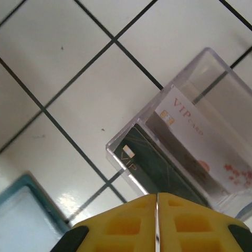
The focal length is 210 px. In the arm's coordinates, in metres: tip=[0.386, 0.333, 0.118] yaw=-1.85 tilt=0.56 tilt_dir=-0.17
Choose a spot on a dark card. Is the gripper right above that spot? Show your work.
Dark card: at (158, 168)
Spot straight below the gripper: (161, 183)
Error right in the image ≈ -0.002 m
Error up in the image ≈ 0.012 m
Image right, in the arm's axes = (cos(yaw), sin(yaw)) = (cos(-1.85), sin(-1.85)) = (-0.276, -0.961)
Image up, in the arm's axes = (-sin(yaw), cos(yaw)) = (0.961, -0.276)
Move = error right × image right + error up × image up = -0.002 × (-0.276, -0.961) + 0.012 × (0.961, -0.276) = (0.012, -0.001) m
New position = tip + move = (0.386, 0.333) + (0.012, -0.001) = (0.398, 0.332) m
Length of the move = √(0.012² + (-0.001)²) = 0.012 m
Lined up (within 0.02 m)? 0.012 < 0.02, so yes
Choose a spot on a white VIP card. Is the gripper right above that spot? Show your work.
White VIP card: at (205, 144)
Spot straight below the gripper: (161, 183)
Error right in the image ≈ 0.032 m
Error up in the image ≈ 0.028 m
Image right, in the arm's axes = (cos(yaw), sin(yaw)) = (cos(-1.85), sin(-1.85)) = (-0.276, -0.961)
Image up, in the arm's axes = (-sin(yaw), cos(yaw)) = (0.961, -0.276)
Move = error right × image right + error up × image up = 0.032 × (-0.276, -0.961) + 0.028 × (0.961, -0.276) = (0.018, -0.038) m
New position = tip + move = (0.386, 0.333) + (0.018, -0.038) = (0.404, 0.295) m
Length of the move = √(0.018² + (-0.038)²) = 0.042 m
Lined up (within 0.02 m)? 0.042 ≥ 0.02, so no
